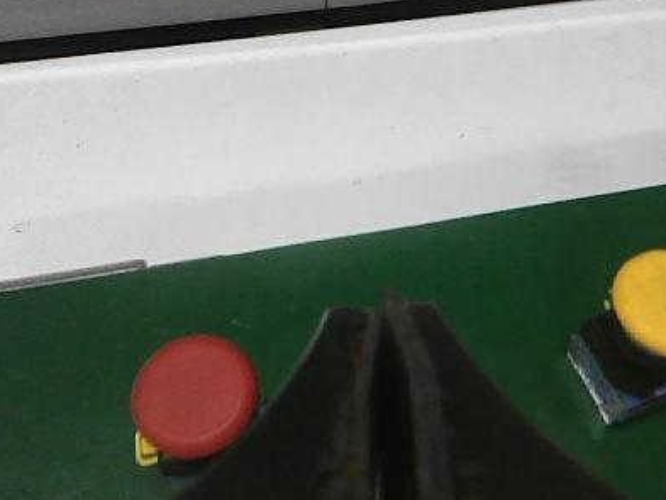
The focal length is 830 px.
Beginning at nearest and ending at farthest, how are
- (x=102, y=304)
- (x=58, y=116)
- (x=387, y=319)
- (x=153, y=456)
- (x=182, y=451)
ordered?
(x=387, y=319)
(x=182, y=451)
(x=153, y=456)
(x=102, y=304)
(x=58, y=116)

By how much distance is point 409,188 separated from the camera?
46.0 centimetres

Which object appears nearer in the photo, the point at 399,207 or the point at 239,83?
the point at 399,207

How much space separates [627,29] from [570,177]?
122 millimetres

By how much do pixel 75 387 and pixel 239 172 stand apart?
0.541 feet

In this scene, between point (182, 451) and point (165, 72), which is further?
point (165, 72)

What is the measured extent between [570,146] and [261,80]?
18.6 centimetres

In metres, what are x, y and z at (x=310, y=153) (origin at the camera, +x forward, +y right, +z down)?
(0.472, -0.013, -0.055)

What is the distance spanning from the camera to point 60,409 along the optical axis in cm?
33.8

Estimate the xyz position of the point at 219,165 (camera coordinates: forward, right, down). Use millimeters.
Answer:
(469, -64, -48)

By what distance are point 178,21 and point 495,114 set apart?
20.1cm

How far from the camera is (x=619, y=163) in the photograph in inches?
18.29

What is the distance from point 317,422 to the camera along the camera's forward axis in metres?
0.083

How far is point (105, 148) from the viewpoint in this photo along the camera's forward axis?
474mm

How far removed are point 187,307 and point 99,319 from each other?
3.6 centimetres

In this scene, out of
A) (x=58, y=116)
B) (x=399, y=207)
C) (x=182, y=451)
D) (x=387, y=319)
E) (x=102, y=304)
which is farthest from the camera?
(x=58, y=116)

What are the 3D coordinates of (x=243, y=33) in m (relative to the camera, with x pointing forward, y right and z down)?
(0.515, -0.056, -0.135)

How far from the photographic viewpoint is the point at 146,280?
14.24 inches

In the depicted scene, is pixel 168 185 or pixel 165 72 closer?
pixel 168 185

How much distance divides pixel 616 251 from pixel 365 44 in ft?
0.719

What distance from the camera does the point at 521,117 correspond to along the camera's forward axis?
1.576 feet

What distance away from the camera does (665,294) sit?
0.287m

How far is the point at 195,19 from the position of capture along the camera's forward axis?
1.663ft
